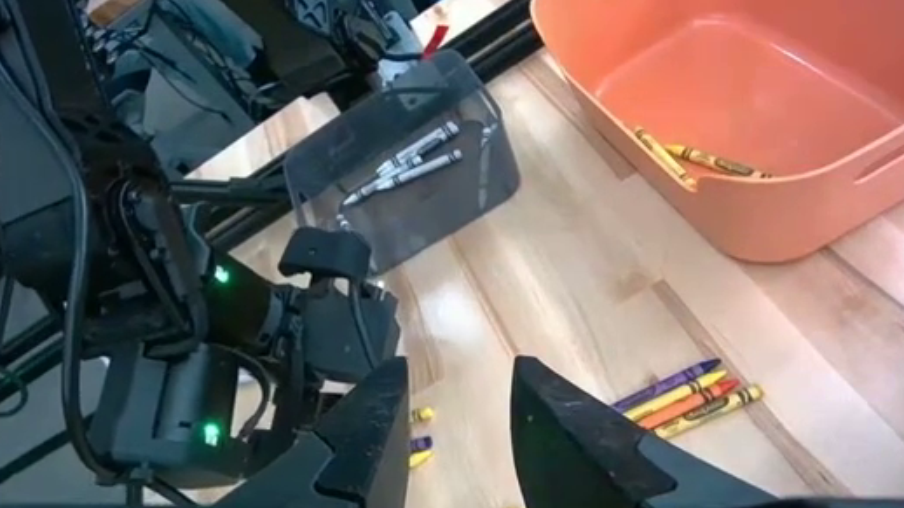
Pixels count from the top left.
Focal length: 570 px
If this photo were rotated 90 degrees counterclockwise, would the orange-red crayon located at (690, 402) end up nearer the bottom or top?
top

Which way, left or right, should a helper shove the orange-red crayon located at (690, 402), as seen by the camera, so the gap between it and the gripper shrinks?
left

